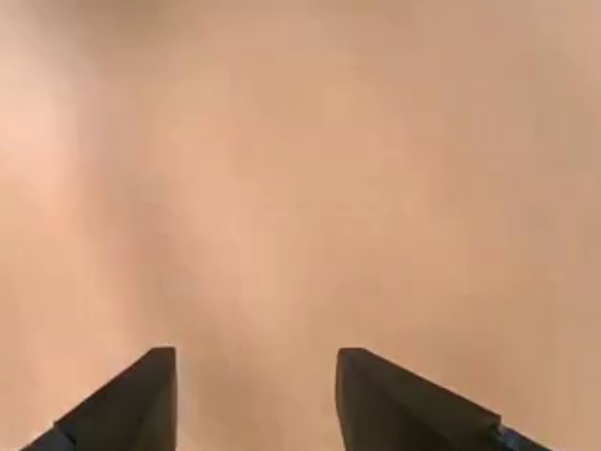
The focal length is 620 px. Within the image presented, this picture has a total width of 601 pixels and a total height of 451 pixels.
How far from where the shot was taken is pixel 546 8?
18.8 cm

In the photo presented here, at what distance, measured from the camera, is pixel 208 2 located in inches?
7.56

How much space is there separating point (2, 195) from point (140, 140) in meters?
0.047

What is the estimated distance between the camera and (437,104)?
7.24 inches

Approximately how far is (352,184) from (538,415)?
0.256ft

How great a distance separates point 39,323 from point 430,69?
0.445ft

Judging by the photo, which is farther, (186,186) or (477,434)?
(186,186)

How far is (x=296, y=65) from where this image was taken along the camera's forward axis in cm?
18.7

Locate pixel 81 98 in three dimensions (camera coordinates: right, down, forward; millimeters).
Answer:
(-68, -40, 188)

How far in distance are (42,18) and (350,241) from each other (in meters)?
0.120

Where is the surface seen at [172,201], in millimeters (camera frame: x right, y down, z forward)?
(-38, -7, 181)

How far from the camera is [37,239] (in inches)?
7.09

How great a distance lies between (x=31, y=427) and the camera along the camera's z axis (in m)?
0.169

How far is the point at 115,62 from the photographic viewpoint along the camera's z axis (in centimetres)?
19.0

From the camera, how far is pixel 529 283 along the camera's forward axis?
6.85 inches

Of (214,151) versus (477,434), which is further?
(214,151)

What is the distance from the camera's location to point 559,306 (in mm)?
173

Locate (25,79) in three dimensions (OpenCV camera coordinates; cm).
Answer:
(-8.7, -4.7, 19.0)

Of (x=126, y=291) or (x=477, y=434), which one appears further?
(x=126, y=291)

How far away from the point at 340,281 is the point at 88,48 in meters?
0.106
